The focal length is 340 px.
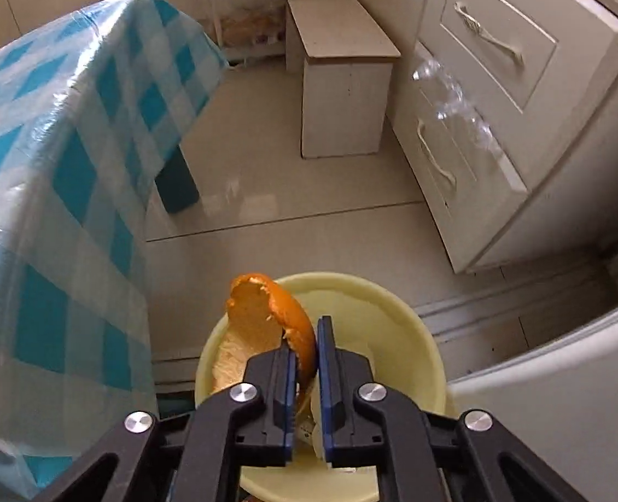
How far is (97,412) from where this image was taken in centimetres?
19.5

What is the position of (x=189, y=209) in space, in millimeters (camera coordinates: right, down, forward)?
(-240, -83, 644)

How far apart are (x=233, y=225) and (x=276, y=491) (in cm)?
48.9

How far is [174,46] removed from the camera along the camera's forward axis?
1.344 ft

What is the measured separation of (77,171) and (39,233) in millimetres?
71

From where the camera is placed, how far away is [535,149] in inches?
11.25

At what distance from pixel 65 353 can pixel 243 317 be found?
5.57 inches

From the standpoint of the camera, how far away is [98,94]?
0.23 metres

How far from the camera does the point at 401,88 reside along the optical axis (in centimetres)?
56.0

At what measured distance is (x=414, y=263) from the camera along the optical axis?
604mm

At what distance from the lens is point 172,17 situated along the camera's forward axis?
378mm

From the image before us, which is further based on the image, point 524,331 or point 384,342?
point 524,331

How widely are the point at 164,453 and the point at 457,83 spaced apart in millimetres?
494

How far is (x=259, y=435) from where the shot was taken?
68 mm

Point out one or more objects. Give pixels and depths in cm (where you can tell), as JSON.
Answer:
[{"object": "white stool", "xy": [342, 44], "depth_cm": 51.3}, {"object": "orange peel", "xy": [265, 311]}, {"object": "pale yellow bin", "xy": [396, 311], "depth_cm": 30.2}]

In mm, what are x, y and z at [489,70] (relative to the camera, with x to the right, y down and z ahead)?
(217, -215, 320)

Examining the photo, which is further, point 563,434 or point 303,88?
point 303,88

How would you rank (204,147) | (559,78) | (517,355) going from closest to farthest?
(559,78) < (517,355) < (204,147)
